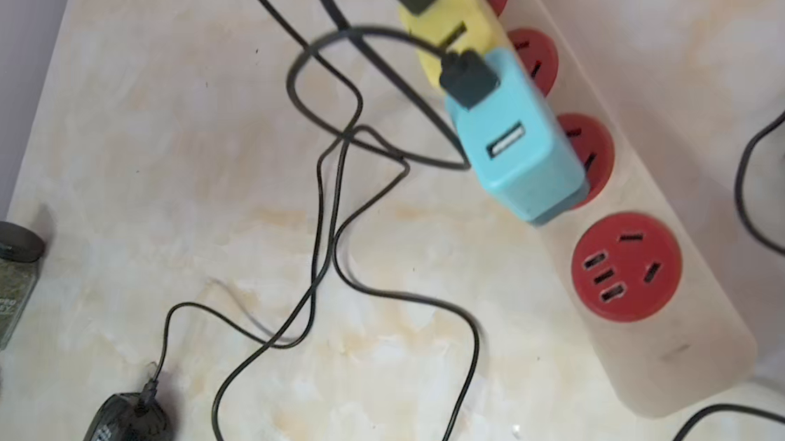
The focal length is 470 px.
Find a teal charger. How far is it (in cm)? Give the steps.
Location: (526, 164)
Endpoints: (471, 164), (553, 116)
Span in the image = sqrt((553 - 471)^2 + (164 - 116)^2) = 95 px
Physical span ≈ 2.7 cm
Depth = focal length * physical span / span in the image = 470 * 2.7 / 95 = 13.4 cm
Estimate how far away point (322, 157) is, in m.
0.284
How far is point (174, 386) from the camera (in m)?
0.318
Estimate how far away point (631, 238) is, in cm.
16.8
